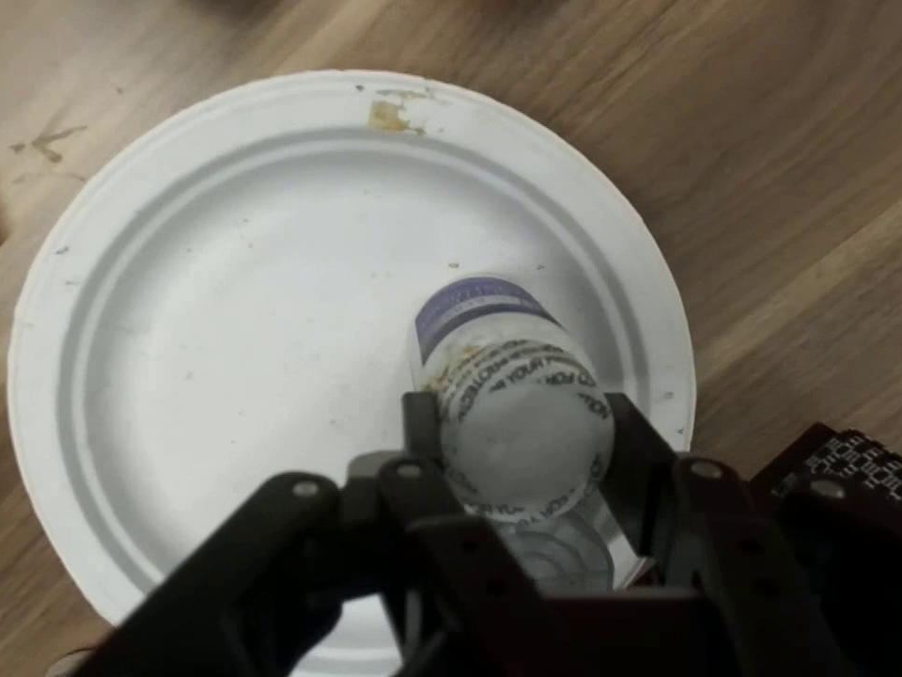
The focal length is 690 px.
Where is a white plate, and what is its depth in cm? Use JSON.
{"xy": [249, 252], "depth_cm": 21.9}
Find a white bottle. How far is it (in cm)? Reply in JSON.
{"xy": [499, 360], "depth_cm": 15.4}
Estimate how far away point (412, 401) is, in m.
0.16
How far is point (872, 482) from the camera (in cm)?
20.5
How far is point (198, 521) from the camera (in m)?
0.25
